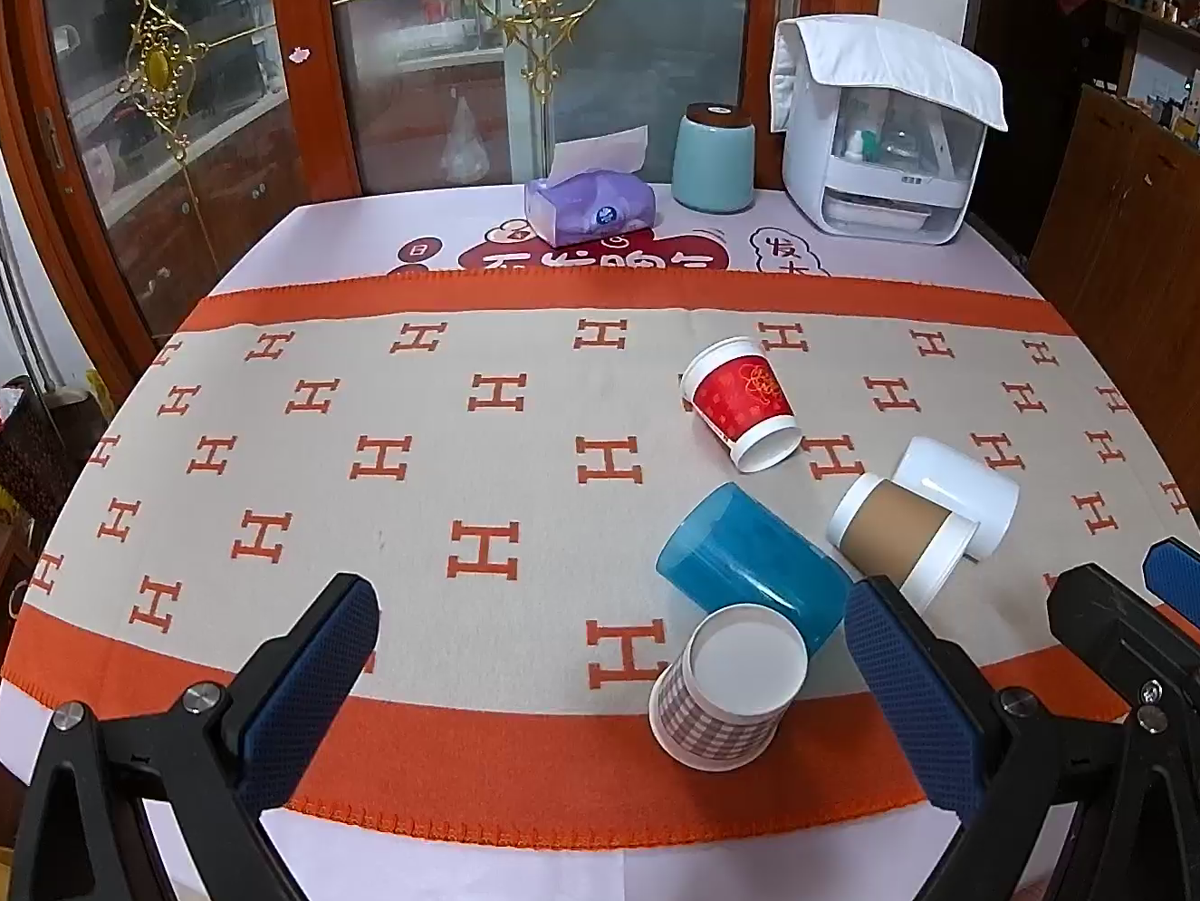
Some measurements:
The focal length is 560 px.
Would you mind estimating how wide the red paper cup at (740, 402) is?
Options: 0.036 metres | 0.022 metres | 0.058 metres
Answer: 0.058 metres
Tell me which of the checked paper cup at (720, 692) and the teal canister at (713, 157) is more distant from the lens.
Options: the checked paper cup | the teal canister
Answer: the teal canister
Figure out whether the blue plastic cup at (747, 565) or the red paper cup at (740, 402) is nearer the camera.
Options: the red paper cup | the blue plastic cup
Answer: the blue plastic cup
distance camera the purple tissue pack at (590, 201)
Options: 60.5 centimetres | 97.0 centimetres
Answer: 60.5 centimetres
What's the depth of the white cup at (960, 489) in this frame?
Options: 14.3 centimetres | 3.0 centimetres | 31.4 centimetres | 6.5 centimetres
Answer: 31.4 centimetres
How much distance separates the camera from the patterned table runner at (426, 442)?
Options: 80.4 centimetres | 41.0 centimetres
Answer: 41.0 centimetres
